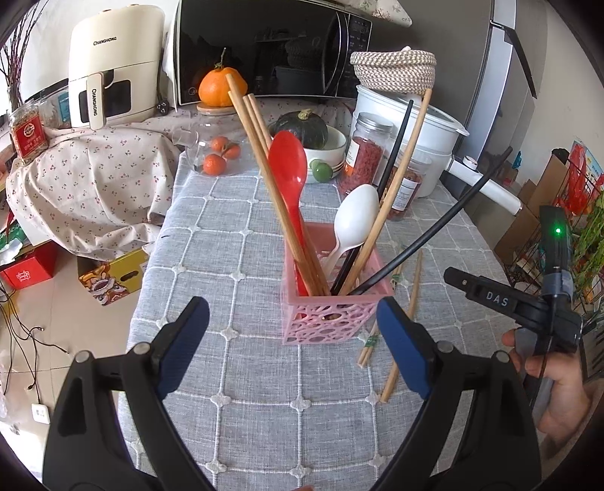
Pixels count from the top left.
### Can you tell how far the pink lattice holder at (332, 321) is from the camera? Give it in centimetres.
Around 17.7 cm

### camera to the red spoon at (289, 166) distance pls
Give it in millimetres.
Around 150 mm

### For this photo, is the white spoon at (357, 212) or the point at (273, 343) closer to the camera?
The white spoon at (357, 212)

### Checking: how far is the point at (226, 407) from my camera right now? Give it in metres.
Around 0.160 m

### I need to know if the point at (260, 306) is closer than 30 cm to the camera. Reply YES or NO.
YES

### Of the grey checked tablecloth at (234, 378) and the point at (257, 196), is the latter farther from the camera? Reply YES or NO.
YES

